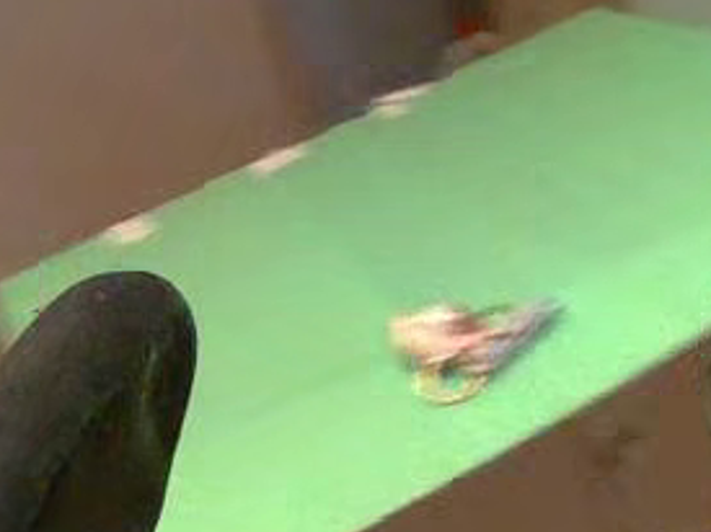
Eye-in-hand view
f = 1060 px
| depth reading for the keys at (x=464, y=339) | 51.2 cm |
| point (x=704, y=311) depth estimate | 49.8 cm |
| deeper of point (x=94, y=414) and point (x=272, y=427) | point (x=272, y=427) |
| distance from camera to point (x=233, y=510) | 47.2 cm |
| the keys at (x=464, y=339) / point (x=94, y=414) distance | 44.4 cm |
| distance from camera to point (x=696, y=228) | 55.6 cm |
